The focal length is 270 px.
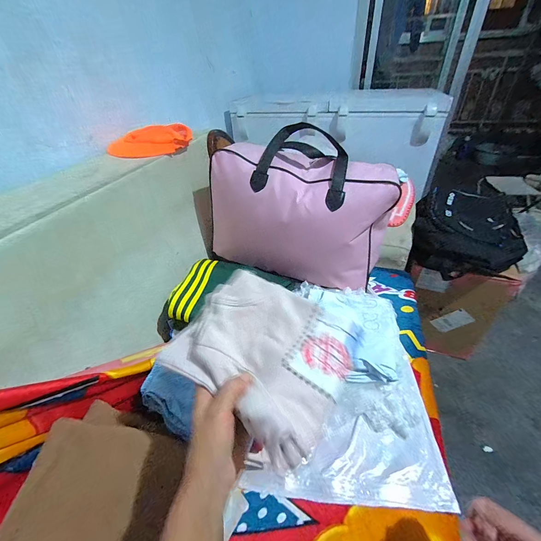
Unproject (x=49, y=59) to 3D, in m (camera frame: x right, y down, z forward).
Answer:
(-0.516, -0.493, 0.622)

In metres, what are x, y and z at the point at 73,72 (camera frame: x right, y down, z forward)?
(-0.505, -0.508, 0.684)

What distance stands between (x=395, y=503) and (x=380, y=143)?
1.326 m

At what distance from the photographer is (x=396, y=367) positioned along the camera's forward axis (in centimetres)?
55.9

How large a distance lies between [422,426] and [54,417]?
25.81 inches

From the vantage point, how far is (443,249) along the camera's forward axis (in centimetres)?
87.7

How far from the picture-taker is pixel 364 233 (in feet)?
2.228

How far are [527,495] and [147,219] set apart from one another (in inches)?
51.23

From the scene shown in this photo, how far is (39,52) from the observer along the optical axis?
1.970 ft

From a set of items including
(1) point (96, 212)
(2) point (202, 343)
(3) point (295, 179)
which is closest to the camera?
(2) point (202, 343)

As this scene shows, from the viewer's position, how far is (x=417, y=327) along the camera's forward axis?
30.98 inches

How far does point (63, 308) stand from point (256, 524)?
0.485 metres

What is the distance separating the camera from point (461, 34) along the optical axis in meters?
1.417

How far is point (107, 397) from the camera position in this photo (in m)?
0.487

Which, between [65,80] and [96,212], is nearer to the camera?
[96,212]

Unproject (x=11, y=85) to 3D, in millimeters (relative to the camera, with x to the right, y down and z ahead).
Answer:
(-541, -388, 557)

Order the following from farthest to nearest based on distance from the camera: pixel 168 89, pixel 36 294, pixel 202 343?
pixel 168 89
pixel 36 294
pixel 202 343

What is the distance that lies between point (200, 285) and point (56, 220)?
12.03 inches

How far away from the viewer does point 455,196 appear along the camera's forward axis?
1.067 m

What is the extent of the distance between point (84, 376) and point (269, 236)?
0.475 metres

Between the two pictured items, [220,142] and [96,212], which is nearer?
[96,212]

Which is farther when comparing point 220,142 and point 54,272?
point 220,142

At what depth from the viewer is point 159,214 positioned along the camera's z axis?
68.1cm
